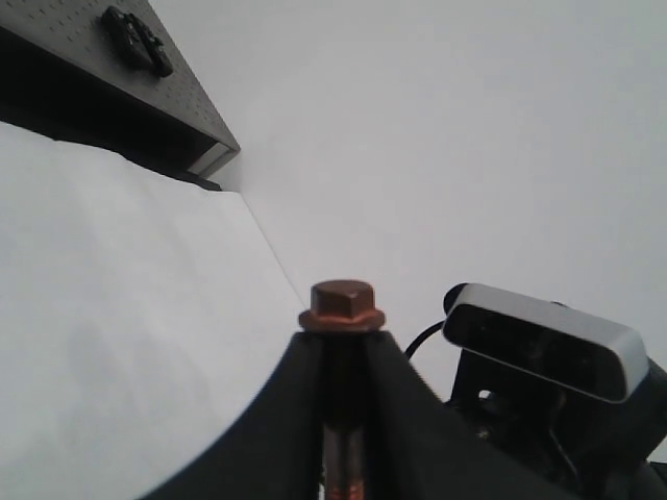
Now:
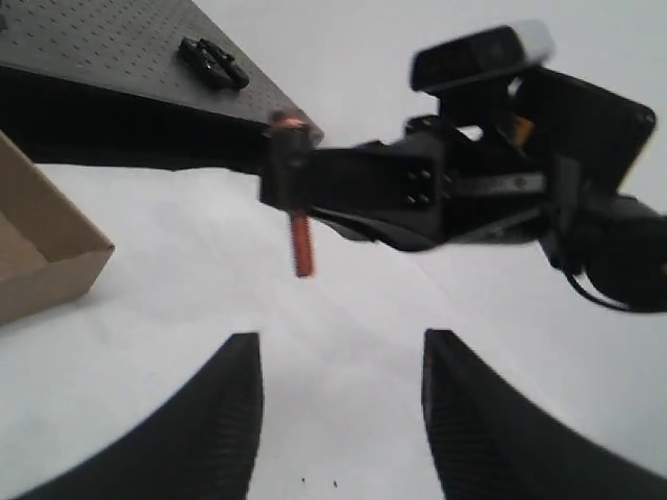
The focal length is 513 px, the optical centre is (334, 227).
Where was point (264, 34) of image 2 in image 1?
[201, 32]
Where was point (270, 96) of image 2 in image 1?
[192, 94]
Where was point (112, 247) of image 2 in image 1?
out of view
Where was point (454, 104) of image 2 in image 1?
moved
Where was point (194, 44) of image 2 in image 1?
[121, 15]
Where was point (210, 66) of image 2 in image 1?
[132, 42]
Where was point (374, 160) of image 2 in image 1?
moved
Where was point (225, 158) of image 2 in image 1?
[125, 144]
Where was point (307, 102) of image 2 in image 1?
[231, 112]
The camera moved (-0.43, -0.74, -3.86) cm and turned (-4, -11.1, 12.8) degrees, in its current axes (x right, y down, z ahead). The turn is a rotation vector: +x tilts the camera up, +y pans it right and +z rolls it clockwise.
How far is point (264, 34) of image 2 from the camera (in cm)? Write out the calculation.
In image 1: (201, 32)
Lens distortion: small
With the camera's turn undone = (201, 32) rotated by (4, 11.1, -12.8) degrees = (257, 22)
Parallax in y = 22 − 34 = -12 px
Pixels from centre = 22 − 227 = -205 px
Depth = (focal length × move down − pixels from centre × move ahead) ÷ parallax = (513 × (-0.74) − (-205) × (-3.86)) ÷ (-12) = (-379.62 − 791.3) ÷ (-12) = -1170.92 ÷ (-12) = 97.6 cm
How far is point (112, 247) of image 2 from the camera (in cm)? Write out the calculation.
In image 1: out of view, so can't triangulate
Estimated depth ≈ 35.3 cm
